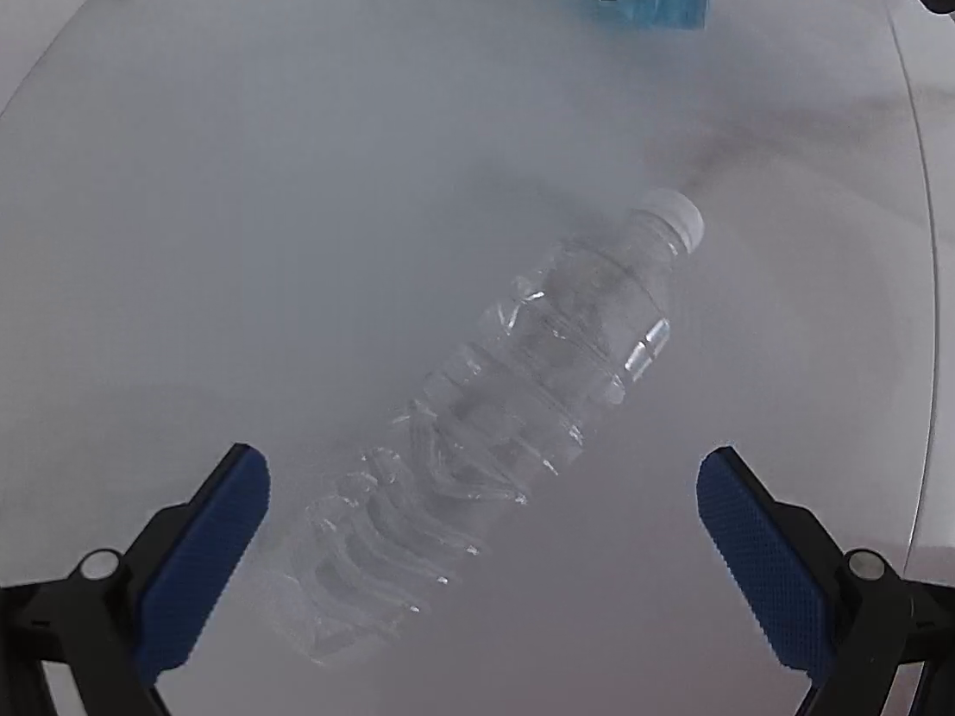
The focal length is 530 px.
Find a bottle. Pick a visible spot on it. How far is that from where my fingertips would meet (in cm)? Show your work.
Where the fingertips would meet: pixel (482, 452), depth: about 13.1 cm
Bottle: pixel (492, 414), depth: about 22.2 cm
Ahead = object depth - fingertip depth = 22.2 - 13.1 = 9.1 cm
Right of the fingertips: about 0.4 cm
Down from the fingertips: about 0.8 cm
Straight-line distance = sqrt(ahead^2 + right^2 + down^2) = sqrt(9.1^2 + 0.4^2 + 0.8^2) = 9.1 cm
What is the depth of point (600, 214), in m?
0.250
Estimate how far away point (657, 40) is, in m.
0.286
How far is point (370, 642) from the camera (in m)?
0.192
